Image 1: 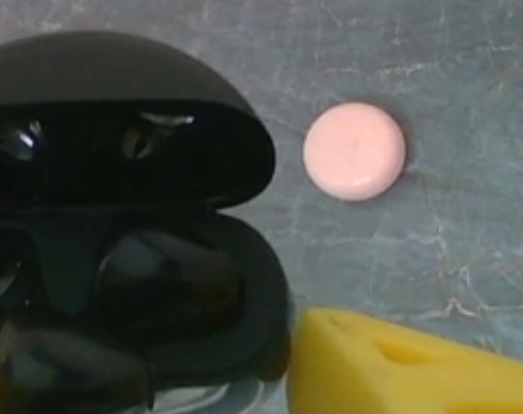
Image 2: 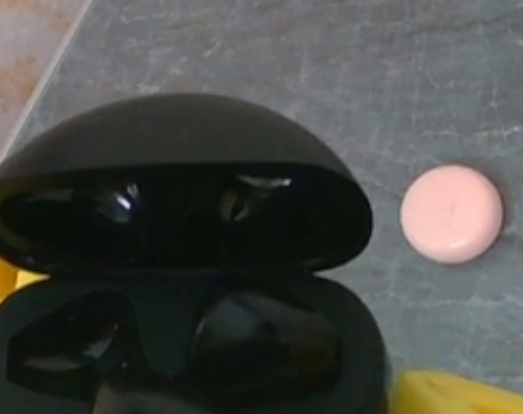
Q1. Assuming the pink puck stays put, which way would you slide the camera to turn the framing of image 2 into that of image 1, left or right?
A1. right

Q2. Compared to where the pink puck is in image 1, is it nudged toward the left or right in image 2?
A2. right

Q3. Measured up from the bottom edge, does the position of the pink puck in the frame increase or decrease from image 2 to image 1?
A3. increase

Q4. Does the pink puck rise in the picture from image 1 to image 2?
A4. no

